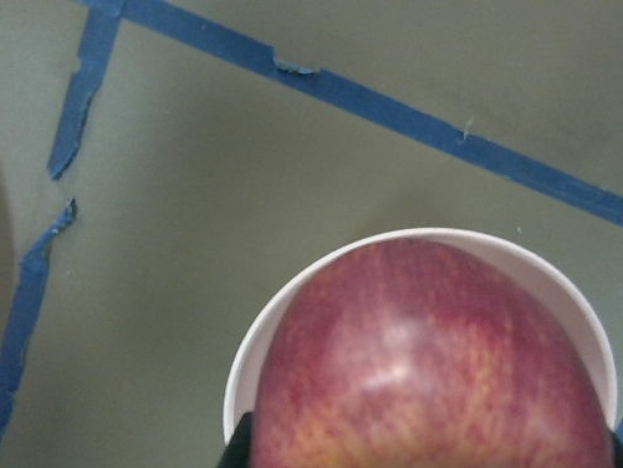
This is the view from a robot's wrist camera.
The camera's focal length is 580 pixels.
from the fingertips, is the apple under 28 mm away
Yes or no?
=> no
